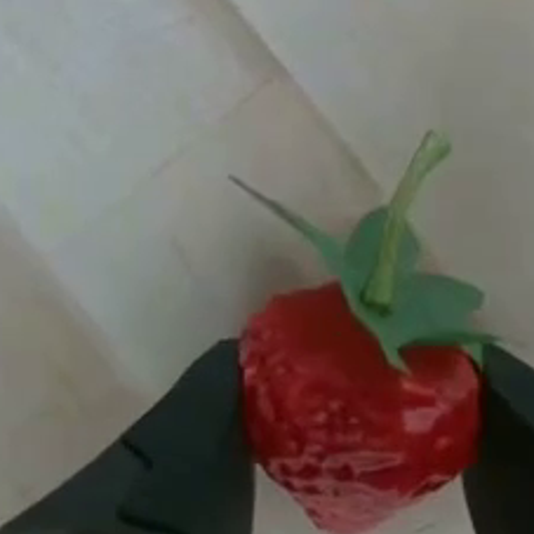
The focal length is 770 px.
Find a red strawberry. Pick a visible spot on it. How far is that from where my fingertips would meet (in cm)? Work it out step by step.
Where the fingertips would meet: pixel (376, 375), depth ≈ 10.9 cm
Red strawberry: pixel (358, 344), depth ≈ 9.1 cm
Ahead = object depth − fingertip depth = 9.1 − 10.9 = -1.8 cm
Right of the fingertips ≈ -0.4 cm
Down from the fingertips ≈ -0.7 cm
Total distance = √(ahead² + right² + down²) = √((-1.8)² + (-0.4)² + (-0.7)²) = 2.0 cm
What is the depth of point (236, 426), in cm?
8.3
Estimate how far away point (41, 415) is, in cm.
11.3
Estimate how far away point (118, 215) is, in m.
0.11
